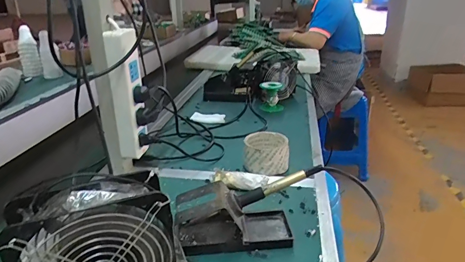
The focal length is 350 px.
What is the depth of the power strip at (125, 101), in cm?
60.6
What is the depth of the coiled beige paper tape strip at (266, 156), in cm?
67.7
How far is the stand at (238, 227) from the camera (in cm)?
48.6
